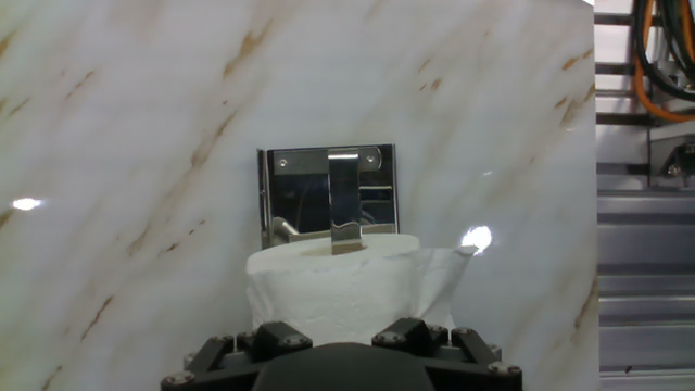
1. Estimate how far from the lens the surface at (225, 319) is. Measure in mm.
The surface at (225, 319) sits about 355 millimeters away.
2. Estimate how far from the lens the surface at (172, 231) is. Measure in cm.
35.1 centimeters or so.
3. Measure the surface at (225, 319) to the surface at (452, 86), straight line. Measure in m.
The distance is about 0.242 meters.
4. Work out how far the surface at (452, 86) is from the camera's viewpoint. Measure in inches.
Its depth is about 14.7 inches.
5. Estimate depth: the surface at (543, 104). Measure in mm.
Depth: 383 millimeters.
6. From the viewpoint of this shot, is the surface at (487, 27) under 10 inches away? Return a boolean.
false
